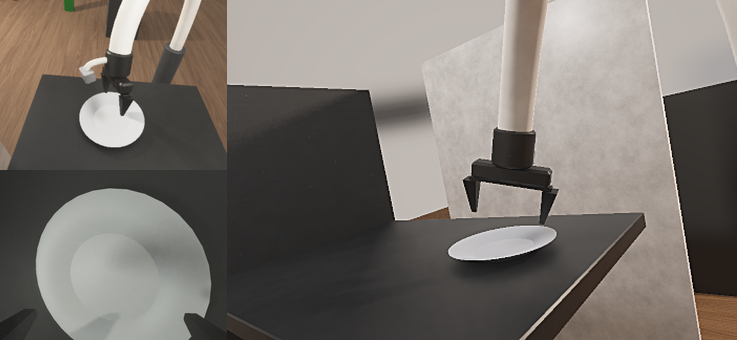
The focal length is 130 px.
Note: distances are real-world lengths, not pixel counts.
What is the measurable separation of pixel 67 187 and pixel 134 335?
0.17 meters

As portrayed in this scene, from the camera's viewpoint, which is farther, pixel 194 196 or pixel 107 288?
pixel 107 288

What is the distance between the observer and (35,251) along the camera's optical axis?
0.17m

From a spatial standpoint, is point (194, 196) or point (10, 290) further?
point (10, 290)

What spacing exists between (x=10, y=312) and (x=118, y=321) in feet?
0.60

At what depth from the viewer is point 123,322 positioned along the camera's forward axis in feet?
0.49

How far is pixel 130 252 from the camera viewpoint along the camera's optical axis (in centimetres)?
13.2

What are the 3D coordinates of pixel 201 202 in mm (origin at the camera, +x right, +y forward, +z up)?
(73, 110, 43)

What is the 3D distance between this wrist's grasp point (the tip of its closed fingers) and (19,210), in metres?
0.17

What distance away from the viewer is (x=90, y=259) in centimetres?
14.6

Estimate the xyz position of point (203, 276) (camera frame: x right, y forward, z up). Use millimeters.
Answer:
(72, 106, -17)

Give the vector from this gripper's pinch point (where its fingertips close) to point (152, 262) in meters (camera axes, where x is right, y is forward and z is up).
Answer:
(0.040, 0.034, 0.034)

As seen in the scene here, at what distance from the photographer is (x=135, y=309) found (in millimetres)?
142

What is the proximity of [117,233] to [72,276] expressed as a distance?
0.245 feet

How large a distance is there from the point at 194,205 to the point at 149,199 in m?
0.04

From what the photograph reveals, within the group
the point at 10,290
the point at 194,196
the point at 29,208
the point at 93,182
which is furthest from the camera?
the point at 10,290

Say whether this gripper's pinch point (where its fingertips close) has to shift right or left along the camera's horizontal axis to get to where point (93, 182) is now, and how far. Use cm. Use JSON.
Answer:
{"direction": "left", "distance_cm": 1.9}

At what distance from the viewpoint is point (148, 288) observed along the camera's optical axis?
13.4 cm

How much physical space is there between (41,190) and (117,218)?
0.10 metres

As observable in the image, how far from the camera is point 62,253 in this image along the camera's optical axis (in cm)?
15.0

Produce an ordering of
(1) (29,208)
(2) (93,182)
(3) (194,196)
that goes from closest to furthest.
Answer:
1. (3) (194,196)
2. (2) (93,182)
3. (1) (29,208)

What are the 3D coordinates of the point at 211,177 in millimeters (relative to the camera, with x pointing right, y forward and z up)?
(77, 105, 62)

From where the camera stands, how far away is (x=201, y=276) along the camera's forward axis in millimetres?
107

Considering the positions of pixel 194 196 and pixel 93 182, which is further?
pixel 93 182

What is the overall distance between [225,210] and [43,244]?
0.572ft

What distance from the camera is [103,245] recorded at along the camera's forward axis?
0.454 ft
